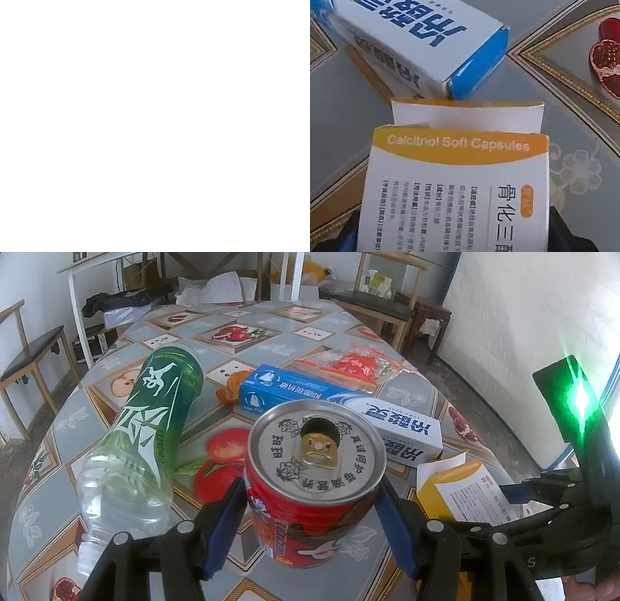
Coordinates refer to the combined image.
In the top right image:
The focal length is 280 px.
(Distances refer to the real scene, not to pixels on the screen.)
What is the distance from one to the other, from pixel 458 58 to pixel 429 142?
3.8 cm

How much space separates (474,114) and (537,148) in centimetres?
2.9

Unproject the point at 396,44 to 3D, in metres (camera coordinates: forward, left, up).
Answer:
(0.121, 0.031, 0.037)

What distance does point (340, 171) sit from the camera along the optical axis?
0.132 meters

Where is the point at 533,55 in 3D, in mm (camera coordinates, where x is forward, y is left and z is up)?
(156, -40, 41)

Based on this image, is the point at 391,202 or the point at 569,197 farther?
the point at 569,197

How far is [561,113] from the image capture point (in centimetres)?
14.1

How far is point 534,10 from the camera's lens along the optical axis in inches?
6.75

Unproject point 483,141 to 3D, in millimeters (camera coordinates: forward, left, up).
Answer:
(106, -7, -6)

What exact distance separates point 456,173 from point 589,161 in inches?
2.83

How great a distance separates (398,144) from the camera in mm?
108

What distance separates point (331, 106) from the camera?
14.8cm

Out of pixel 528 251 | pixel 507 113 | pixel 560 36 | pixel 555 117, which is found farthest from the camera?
pixel 560 36

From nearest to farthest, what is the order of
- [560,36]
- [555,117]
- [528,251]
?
1. [528,251]
2. [555,117]
3. [560,36]

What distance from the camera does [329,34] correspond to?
0.557ft

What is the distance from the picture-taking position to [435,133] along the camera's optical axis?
109 millimetres

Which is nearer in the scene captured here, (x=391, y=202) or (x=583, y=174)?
(x=391, y=202)

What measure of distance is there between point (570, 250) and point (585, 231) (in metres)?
0.041

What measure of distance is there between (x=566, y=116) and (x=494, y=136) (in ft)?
0.178

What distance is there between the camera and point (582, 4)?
0.173 meters

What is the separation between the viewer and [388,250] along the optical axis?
0.090 meters

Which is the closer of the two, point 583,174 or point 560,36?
point 583,174

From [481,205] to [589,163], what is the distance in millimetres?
66
